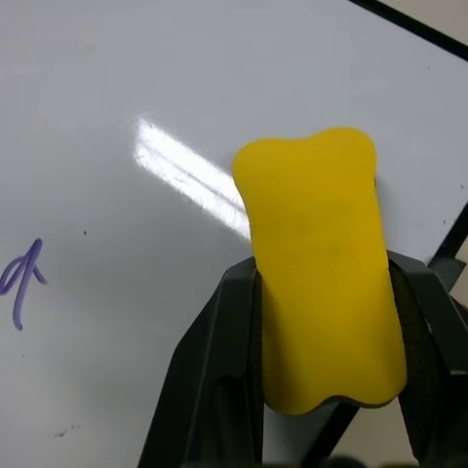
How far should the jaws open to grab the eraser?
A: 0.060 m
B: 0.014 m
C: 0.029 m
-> C: 0.029 m
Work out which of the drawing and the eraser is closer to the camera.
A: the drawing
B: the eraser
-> B: the eraser
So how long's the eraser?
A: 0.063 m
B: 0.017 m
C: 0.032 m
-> A: 0.063 m
